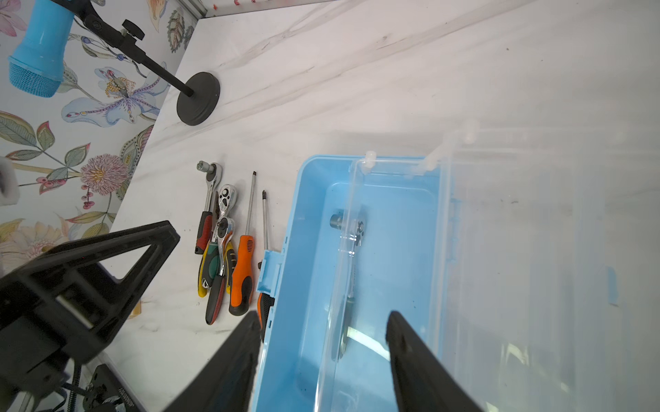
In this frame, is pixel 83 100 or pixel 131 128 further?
pixel 131 128

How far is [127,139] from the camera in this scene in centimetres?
56.7

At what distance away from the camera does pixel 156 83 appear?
591 mm

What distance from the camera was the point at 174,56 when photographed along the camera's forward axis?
61.0 cm

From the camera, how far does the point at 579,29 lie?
9.72 inches

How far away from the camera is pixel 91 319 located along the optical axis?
151mm

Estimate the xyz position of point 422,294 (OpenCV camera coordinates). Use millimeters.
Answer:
(108, 100, 247)

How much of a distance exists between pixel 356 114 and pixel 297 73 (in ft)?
0.468

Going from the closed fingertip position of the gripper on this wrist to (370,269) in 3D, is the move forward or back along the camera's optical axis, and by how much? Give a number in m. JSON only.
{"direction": "forward", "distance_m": 0.180}

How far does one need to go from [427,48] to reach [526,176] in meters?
0.197

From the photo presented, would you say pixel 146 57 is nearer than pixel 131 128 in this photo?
Yes

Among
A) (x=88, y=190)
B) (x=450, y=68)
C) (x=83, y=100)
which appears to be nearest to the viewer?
(x=450, y=68)

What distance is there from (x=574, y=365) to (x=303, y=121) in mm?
386

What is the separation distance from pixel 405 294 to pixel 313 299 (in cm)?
11.2

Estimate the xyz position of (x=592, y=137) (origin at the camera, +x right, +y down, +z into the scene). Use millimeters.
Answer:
(261, -51, 222)

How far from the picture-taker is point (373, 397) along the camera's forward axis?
244 mm

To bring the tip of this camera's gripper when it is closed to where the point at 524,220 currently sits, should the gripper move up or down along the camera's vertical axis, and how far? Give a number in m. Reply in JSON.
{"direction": "up", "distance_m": 0.027}

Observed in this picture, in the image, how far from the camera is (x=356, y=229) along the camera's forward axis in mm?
293

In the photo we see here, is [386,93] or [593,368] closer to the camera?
[593,368]

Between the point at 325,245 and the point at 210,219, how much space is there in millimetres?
213

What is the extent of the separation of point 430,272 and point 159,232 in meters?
0.260

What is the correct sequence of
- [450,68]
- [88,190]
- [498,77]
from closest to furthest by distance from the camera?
[498,77], [450,68], [88,190]

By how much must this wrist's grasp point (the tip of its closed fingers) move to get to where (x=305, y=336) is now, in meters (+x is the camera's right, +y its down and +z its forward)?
(-0.019, 0.115, 0.193)

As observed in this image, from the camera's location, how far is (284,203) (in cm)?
35.1

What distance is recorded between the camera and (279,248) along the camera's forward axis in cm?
33.5

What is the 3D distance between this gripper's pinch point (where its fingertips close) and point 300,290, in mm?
195

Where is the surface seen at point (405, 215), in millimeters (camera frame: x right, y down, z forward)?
(99, 23, 273)
